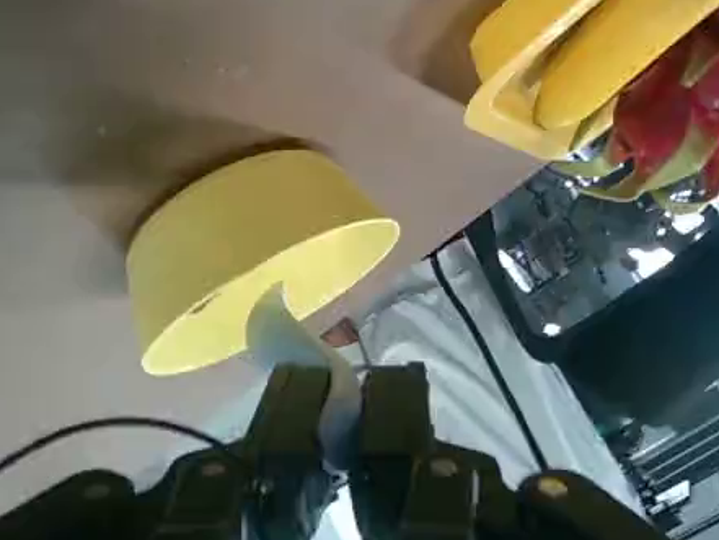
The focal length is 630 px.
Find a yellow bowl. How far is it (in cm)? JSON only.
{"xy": [251, 261], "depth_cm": 21.1}
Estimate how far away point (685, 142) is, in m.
0.328
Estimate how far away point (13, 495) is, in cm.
48.8
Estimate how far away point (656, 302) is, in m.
1.114
